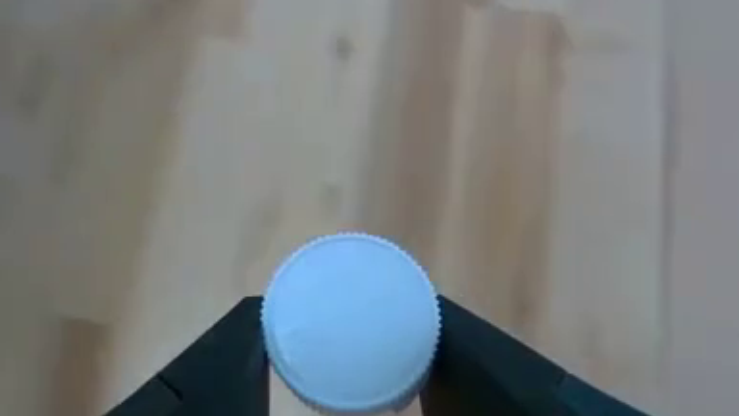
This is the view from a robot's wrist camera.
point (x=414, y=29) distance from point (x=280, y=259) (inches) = 5.1
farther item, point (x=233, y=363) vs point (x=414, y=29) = point (x=414, y=29)
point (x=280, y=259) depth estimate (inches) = 10.8
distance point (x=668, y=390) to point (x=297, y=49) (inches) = 8.6
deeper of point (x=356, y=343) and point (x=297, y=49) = point (x=297, y=49)
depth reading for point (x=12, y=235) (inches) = 10.9
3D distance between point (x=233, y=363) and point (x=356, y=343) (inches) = 1.0
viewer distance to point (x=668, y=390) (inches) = 10.2
